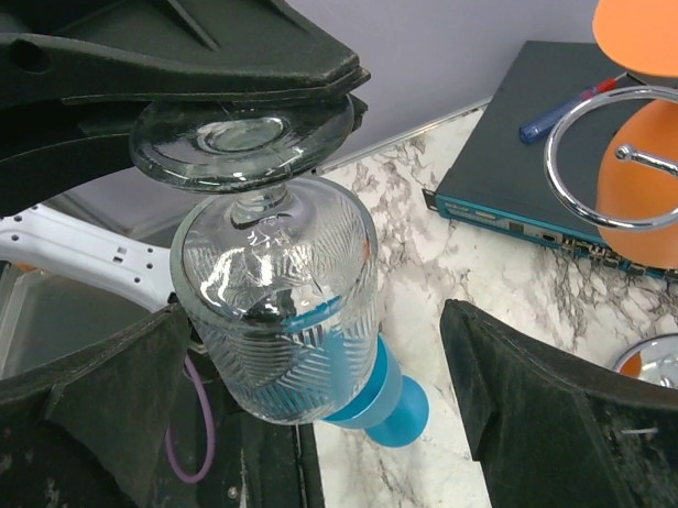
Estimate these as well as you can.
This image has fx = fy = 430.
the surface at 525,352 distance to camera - 9.5 cm
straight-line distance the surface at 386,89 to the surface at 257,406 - 57.7 cm
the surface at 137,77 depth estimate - 10.8 cm
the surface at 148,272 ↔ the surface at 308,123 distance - 37.1 cm
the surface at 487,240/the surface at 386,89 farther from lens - the surface at 386,89
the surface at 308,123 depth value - 10.5 cm
